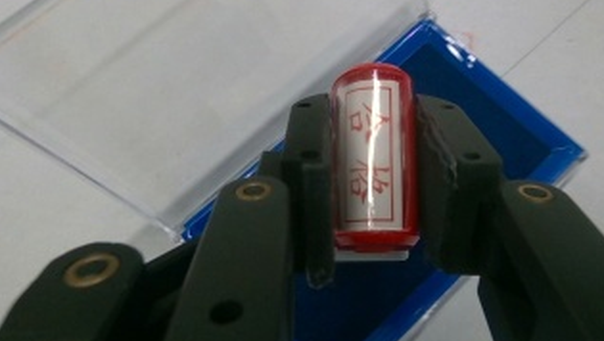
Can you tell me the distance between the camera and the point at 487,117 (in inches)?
6.16

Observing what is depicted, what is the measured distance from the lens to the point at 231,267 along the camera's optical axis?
0.062 meters

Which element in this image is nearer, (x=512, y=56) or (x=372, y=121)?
(x=372, y=121)

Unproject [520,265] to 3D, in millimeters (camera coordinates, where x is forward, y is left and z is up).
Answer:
(65, -36, -16)

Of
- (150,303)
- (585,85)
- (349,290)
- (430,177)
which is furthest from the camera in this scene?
(585,85)

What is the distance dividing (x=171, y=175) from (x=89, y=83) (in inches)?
2.50

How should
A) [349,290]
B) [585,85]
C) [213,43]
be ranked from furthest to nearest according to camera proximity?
1. [213,43]
2. [585,85]
3. [349,290]

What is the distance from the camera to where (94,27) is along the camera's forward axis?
8.36 inches

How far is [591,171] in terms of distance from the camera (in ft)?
0.520

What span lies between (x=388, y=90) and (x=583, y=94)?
11.8cm

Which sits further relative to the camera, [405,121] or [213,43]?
[213,43]

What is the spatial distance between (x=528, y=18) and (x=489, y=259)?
0.493 feet

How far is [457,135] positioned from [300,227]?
0.131ft

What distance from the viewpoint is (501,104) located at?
0.157 metres

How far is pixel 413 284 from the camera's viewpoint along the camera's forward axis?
5.66 inches

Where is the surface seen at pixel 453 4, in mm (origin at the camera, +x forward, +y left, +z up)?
(189, -71, 78)

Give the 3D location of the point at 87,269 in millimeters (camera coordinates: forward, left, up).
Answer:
(65, 32, -15)

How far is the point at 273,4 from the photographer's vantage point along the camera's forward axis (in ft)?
0.664

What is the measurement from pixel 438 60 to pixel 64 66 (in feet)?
0.567

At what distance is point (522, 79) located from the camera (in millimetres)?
173

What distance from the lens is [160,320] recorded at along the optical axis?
0.227ft

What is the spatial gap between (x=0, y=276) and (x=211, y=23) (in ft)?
0.461

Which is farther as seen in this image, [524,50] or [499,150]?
[524,50]
